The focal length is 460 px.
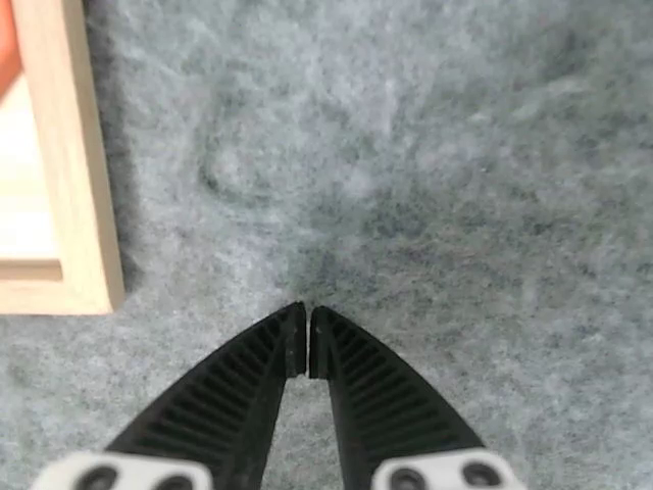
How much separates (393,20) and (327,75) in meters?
0.019

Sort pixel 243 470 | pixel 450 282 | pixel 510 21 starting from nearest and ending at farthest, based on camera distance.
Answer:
pixel 243 470, pixel 510 21, pixel 450 282

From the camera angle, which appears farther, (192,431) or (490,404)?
(490,404)

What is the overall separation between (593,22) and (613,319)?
0.077m

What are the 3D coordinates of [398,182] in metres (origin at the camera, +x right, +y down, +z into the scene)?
(0.019, -0.014, 0.116)

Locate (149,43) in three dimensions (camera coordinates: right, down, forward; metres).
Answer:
(-0.039, -0.044, 0.106)

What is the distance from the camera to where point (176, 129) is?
0.112 meters

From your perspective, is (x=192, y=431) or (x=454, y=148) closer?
(x=192, y=431)

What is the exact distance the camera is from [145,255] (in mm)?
123

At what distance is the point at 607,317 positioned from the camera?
0.420 feet

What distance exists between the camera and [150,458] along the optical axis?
0.078m

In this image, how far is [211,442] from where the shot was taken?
8.3 cm

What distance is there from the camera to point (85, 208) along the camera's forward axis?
10.8cm

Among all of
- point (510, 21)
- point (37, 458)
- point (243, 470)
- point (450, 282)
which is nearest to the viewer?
point (243, 470)

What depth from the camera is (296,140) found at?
11.3cm

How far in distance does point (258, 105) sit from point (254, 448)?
75mm

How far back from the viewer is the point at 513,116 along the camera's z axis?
110 millimetres

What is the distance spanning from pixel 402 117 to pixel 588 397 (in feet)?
0.325

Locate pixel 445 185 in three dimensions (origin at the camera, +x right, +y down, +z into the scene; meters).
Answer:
(0.031, -0.014, 0.116)

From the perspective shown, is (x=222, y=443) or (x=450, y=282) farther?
(x=450, y=282)

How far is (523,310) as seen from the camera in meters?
0.127
